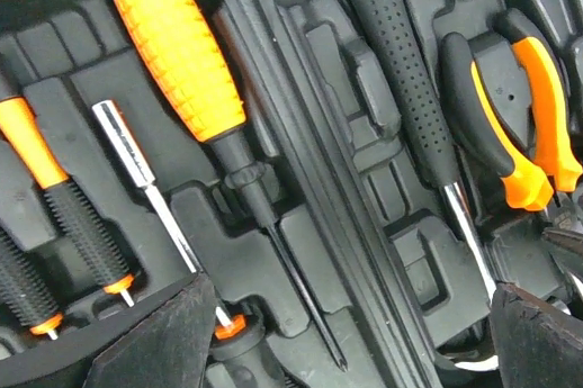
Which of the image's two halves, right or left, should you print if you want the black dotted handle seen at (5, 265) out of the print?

Right

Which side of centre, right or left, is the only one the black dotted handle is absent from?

Right

